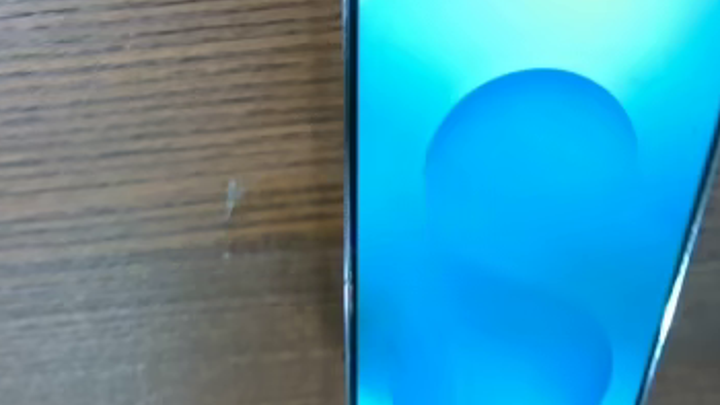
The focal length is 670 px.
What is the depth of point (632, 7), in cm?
11.1
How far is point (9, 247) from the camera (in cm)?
14.2
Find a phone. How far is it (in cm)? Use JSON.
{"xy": [550, 31], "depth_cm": 11.3}
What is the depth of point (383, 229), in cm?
13.2
